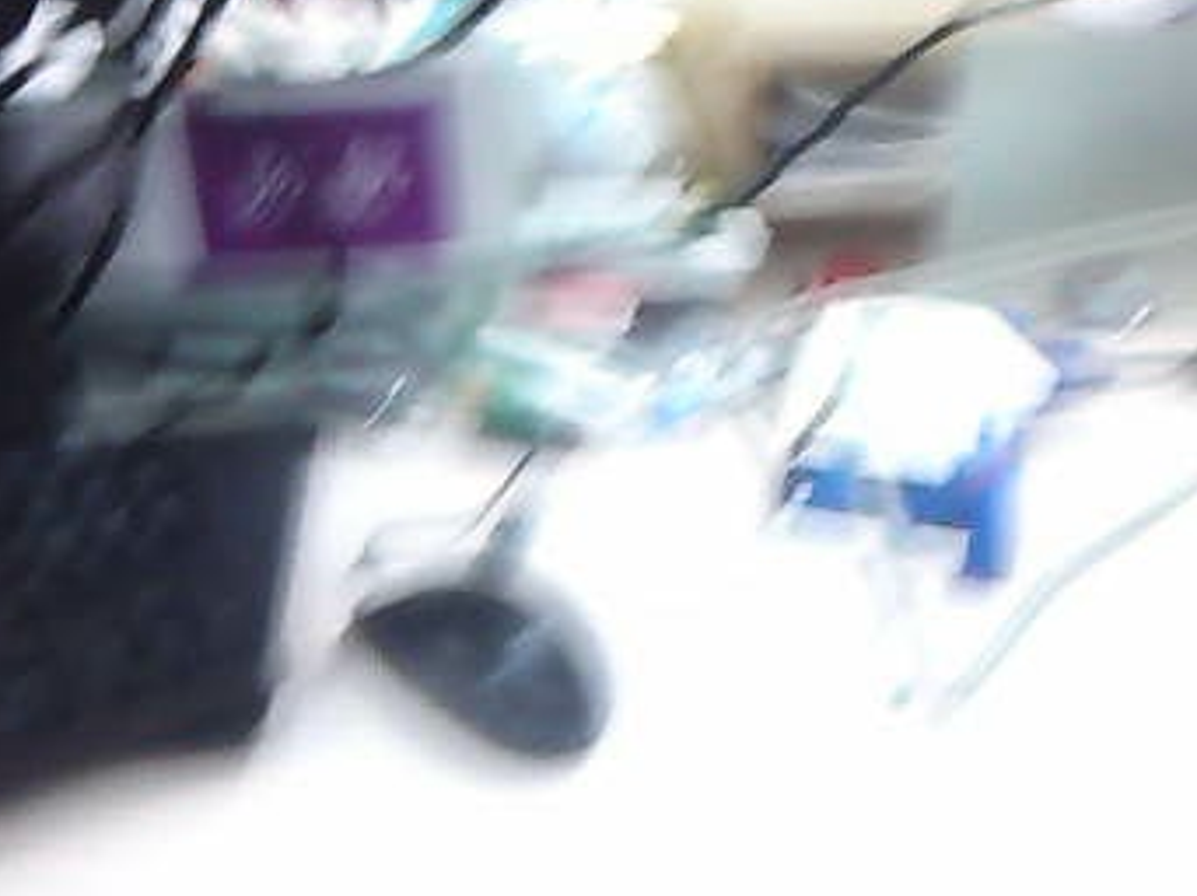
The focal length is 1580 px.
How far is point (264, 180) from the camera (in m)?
0.662
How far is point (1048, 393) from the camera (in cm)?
69.5
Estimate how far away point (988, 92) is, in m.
0.732
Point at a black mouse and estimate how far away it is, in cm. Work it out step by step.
Pixel: (509, 659)
Opposite edges: (452, 715), (530, 598)
Size in the image = sqrt((530 - 452)^2 + (715 - 598)^2) = 141 px
Physical size: about 4.8 cm
Distance from the camera = focal length * physical size / size in the image = 1580 * 4.8 / 141 = 53.8 cm
